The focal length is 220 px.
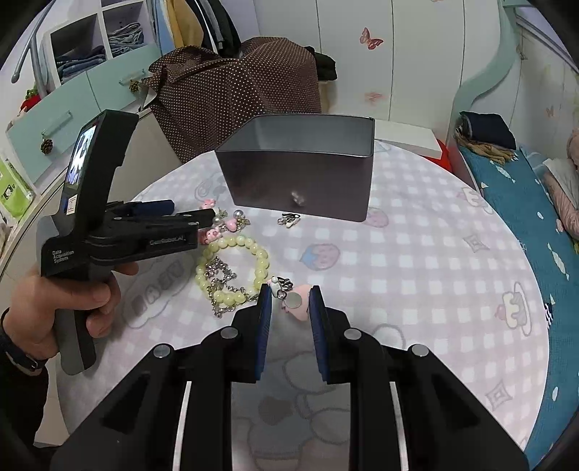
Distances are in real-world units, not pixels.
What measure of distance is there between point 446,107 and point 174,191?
4.459 ft

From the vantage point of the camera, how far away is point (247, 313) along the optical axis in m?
0.091

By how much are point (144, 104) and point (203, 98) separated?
11.94 inches

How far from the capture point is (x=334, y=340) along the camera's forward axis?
0.076 meters

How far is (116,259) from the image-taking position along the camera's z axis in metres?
0.108

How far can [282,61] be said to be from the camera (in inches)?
23.18

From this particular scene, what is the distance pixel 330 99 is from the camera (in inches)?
44.39

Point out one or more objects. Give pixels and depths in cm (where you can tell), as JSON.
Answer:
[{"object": "pink disc-backed charm", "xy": [301, 307], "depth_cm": 13.0}, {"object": "metal box", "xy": [300, 181], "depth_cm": 18.7}, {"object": "beaded bracelet", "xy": [232, 270]}]

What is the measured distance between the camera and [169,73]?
57.1 centimetres

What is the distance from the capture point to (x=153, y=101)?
2.082 feet

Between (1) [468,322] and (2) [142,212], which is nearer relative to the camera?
(1) [468,322]

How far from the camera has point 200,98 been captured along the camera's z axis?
0.594 m

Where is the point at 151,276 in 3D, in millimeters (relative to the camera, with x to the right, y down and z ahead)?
(-138, 40, 190)

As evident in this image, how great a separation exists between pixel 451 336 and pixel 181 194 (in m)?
0.332

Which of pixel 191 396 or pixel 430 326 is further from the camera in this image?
pixel 430 326

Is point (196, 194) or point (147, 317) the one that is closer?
point (147, 317)

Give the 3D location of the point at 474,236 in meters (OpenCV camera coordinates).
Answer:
(0.185, 0.001, 0.166)
